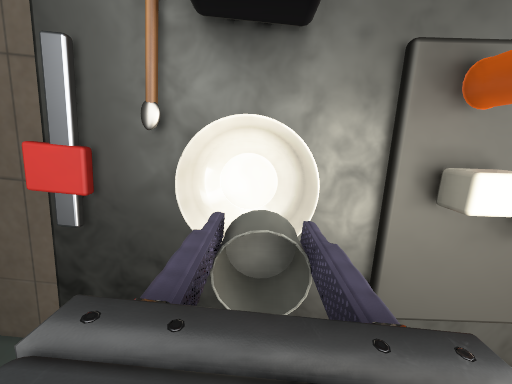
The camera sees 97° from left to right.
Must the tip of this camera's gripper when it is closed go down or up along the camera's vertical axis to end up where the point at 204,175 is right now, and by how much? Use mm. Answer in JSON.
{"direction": "up", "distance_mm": 60}

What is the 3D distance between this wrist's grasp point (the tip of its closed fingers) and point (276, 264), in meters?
0.04

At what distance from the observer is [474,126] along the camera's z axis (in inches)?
13.20

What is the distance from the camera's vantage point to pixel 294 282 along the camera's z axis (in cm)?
18.5

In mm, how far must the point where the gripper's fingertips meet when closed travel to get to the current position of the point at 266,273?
44

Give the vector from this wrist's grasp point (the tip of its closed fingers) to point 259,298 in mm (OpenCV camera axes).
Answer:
(-3, 55, -17)

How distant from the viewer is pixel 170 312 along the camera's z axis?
6.8 cm

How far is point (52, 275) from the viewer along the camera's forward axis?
51.39 inches

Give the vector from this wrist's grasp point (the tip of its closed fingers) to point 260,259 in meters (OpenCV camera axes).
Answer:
(-0.002, 0.029, 0.004)

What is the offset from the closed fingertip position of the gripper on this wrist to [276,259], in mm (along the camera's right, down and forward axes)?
(13, 29, 4)

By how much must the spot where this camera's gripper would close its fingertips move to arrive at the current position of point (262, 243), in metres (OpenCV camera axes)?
(0.000, 0.013, 0.001)

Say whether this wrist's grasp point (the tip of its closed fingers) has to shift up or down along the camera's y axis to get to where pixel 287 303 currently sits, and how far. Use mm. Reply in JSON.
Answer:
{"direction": "down", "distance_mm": 52}

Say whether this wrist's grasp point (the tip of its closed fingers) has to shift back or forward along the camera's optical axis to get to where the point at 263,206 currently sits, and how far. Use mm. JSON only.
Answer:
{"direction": "forward", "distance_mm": 178}

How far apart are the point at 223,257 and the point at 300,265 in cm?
6.5

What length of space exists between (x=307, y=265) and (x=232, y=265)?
78 millimetres

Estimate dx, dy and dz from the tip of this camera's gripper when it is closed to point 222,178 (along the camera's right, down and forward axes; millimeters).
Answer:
(-62, -56, 170)

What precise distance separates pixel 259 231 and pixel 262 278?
8.2 centimetres

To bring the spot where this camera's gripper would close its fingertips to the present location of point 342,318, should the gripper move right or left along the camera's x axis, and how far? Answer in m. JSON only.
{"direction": "right", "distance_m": 0.033}

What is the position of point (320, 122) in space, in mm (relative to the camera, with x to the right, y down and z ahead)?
(103, -111, 361)

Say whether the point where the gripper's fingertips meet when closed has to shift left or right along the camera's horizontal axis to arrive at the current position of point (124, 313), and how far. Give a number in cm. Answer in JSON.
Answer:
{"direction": "left", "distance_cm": 4.5}
